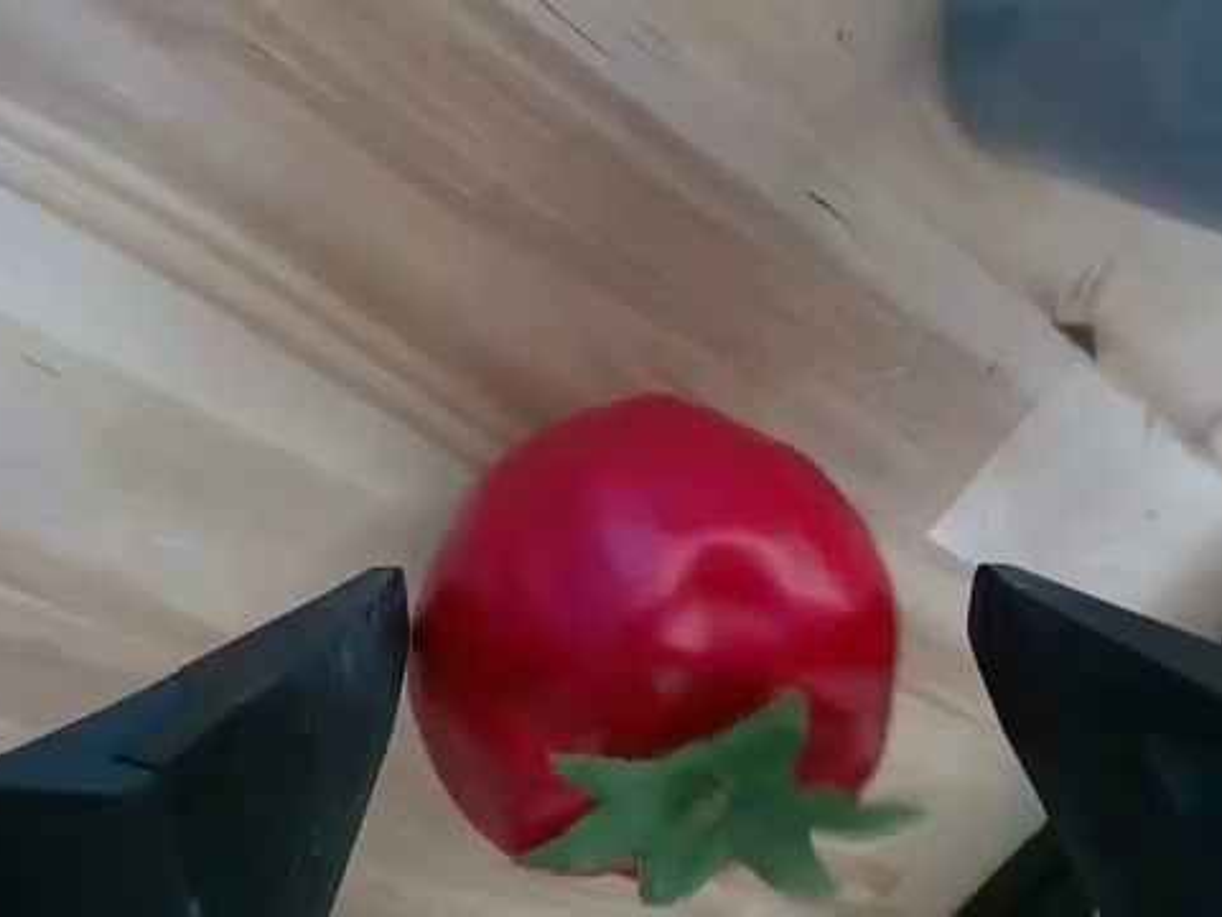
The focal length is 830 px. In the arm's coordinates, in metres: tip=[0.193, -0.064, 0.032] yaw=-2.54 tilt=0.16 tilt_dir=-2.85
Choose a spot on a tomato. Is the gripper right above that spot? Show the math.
Tomato: pixel (658, 632)
Going straight down, the gripper lands at: (706, 599)
Error right in the picture ≈ -0.009 m
Error up in the picture ≈ 0.003 m
Picture right, in the arm's axes = (cos(yaw), sin(yaw)) = (cos(-2.54), sin(-2.54)) = (-0.824, -0.566)
Picture up, in the arm's axes = (-sin(yaw), cos(yaw)) = (0.566, -0.824)
Move = error right × picture right + error up × picture up = -0.009 × (-0.824, -0.566) + 0.003 × (0.566, -0.824) = (0.009, 0.003) m
Goal = tip + move = (0.193, -0.064) + (0.009, 0.003) = (0.202, -0.061) m
Distance to move = √(0.009² + 0.003²) = 0.009 m
Lined up (within 0.02 m)? 0.009 < 0.02, so yes
